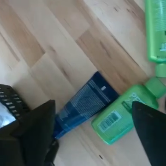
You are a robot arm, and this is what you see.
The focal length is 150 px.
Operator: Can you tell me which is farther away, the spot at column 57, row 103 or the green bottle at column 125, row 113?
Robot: Probably the spot at column 57, row 103.
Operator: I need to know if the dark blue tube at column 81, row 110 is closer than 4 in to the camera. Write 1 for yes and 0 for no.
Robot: 0
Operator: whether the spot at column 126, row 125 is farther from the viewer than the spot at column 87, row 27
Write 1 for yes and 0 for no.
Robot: 0
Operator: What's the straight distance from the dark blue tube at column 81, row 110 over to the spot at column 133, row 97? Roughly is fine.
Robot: approx 3 in
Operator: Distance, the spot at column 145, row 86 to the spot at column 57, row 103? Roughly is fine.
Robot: Looks like 5 in.
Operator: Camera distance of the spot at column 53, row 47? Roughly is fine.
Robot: It's about 9 in away.
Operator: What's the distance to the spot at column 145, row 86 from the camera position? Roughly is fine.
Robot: Maybe 7 in.
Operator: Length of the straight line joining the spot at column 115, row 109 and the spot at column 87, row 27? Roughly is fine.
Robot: They're about 5 in apart.
